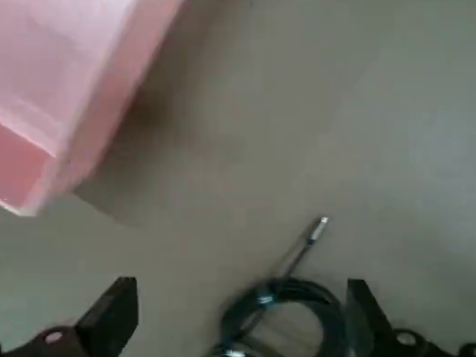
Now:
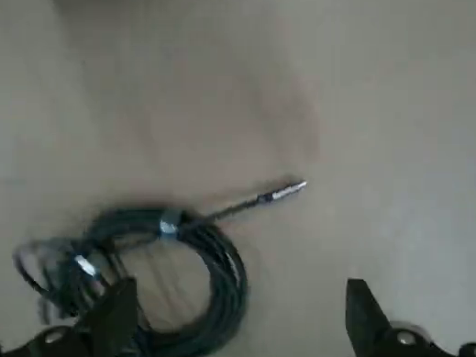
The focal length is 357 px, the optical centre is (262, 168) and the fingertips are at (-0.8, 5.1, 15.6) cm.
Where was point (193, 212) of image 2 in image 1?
[274, 278]
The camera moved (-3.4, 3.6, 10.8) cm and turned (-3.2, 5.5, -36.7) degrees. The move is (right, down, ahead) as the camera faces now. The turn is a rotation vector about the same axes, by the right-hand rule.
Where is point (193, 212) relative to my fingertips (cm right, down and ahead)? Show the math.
Match in image 1: (274, 278)
Lens distortion: small
With the camera's turn undone = (274, 278) rotated by (3.2, -5.5, 36.7) degrees = (180, 234)
Shift in y = 234 - 212 = 22 px
Pixels from centre = 234 - 168 = 66 px
Depth = (focal length × move down - pixels from centre × move ahead) / shift = (357 × 3.6 - 66 × 10.8) / 22 = (1285.2 - 712.8) / 22 = 572.4 / 22 = 26.0 cm
Right of the camera = (x - centre x) × depth / focal length = (193 - 262) × 26.0 / 357 = -5.0 cm
Down from the camera = (y - centre y) × depth / focal length = (212 - 168) × 26.0 / 357 = 3.2 cm
From the fingertips = (right, down, depth) - fingertips = (-5.0, 3.2, 26.0) - (-0.8, 5.1, 15.6) = (-4.2, -1.9, 10.4) cm
If I closed now, would that point be between the fingertips? no
